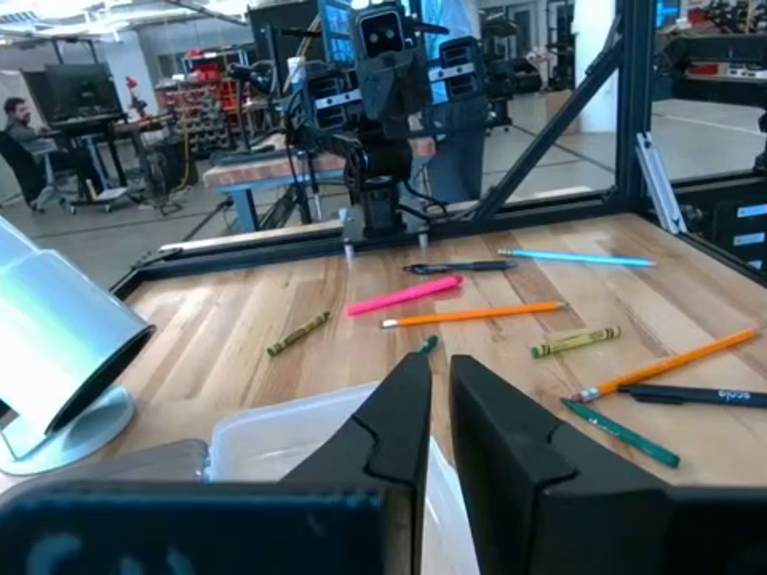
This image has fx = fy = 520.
Question: Relative to my gripper, is the white cylinder at pixel (x=48, y=334) on the left or the right? Tell me briefly.
Answer: Left, judging by the image.

Question: Lateral offset direction of the orange pencil at pixel (x=662, y=366) relative to the TCP: left or right? Tell me briefly.
Answer: My answer: right.

Question: Tool tip moves 32 cm along its heading. Still short of the white cylinder at pixel (x=48, y=334) afterwards? Reply YES or NO.
Answer: NO

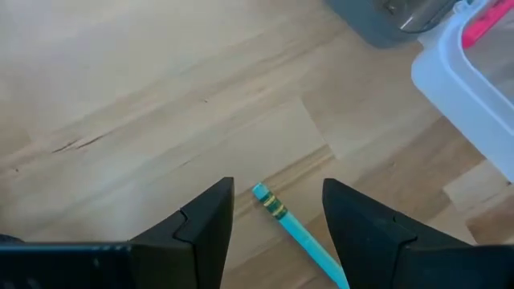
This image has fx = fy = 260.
Question: Relative to my gripper, is the pink pen at pixel (x=477, y=29) on the left or the right? Tell me briefly.
Answer: Right, judging by the image.

Question: Tool tip moves 1 cm along its heading. Still short of the teal pencil at pixel (x=274, y=205) afterwards? Reply YES or NO.
Answer: YES

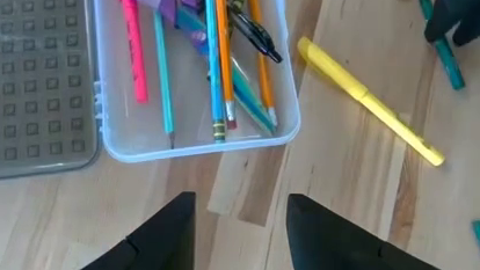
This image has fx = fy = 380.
Question: Relative to my gripper, is the dark green pen at pixel (x=441, y=45) on the left or the right? Tell me briefly.
Answer: Right, judging by the image.

Question: Tool tip moves 30 cm along its heading. Still short of the dark green pen at pixel (x=441, y=45) afterwards? Reply YES or NO.
Answer: NO

